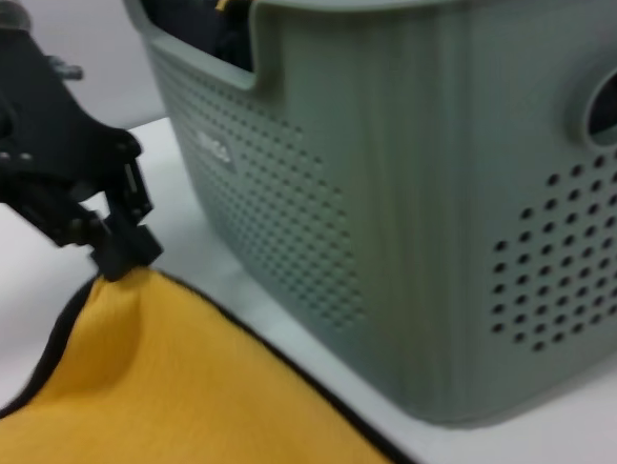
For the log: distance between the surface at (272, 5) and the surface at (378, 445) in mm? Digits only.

216

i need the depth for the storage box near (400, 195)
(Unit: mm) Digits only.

240

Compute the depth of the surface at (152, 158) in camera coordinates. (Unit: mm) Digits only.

651

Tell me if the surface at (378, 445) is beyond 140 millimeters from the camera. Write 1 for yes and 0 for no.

1

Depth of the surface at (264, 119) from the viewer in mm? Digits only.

288

